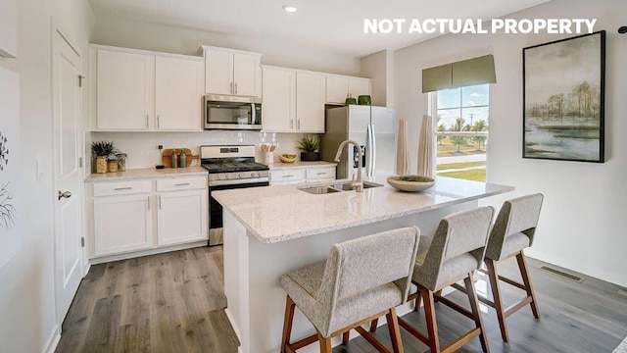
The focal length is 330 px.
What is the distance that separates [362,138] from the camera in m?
4.71

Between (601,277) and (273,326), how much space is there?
3.13 meters

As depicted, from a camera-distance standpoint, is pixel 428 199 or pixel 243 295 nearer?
pixel 243 295

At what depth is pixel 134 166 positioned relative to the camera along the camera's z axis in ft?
13.1

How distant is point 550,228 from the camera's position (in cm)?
340

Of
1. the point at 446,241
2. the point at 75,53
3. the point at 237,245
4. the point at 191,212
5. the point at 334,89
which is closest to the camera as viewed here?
the point at 446,241

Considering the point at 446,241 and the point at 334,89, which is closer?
the point at 446,241

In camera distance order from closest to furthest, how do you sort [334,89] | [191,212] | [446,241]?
1. [446,241]
2. [191,212]
3. [334,89]

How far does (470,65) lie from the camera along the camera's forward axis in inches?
155

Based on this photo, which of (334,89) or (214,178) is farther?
(334,89)

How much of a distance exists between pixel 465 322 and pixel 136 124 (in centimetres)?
374

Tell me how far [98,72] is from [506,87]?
14.5ft

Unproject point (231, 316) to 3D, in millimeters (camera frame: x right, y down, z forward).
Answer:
(-578, 987, 2303)

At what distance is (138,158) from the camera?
4004mm

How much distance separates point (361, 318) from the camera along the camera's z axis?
1445 mm

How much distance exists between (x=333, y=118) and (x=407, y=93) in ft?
3.83

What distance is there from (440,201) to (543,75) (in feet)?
7.51

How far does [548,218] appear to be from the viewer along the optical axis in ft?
11.2

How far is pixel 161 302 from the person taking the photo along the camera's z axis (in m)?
2.58

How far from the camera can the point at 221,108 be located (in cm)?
407

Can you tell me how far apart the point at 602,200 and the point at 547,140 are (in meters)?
0.72

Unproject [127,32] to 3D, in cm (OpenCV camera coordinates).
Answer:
(-221, -171, 387)

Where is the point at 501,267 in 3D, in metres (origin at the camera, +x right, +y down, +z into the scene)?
(1.89, 0.91, 3.28)
